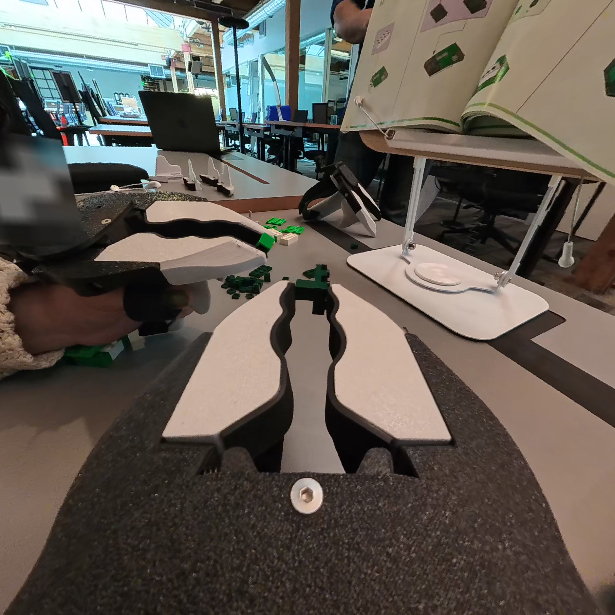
**Question:** Tell me how far into the scene the surface at (x=342, y=188) sits, measured from the camera. (in inches) Answer in JSON.
**Answer:** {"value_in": 19.3}

**Question:** Measure the surface at (x=524, y=384) to the surface at (x=498, y=382), straight line. (in inches) Answer in JSON.
**Answer:** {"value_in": 0.8}

**Question:** How far is the surface at (x=551, y=332) from where the picture was taken (inches)? Answer in JSON.
**Answer:** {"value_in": 11.5}

**Question:** What's the z-distance of the surface at (x=171, y=172) from the camera (inches)? Answer in JSON.
**Answer:** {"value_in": 27.2}

**Question:** How far back from the lens is the surface at (x=524, y=384) (inches)? Answer in JSON.
**Answer:** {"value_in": 9.0}

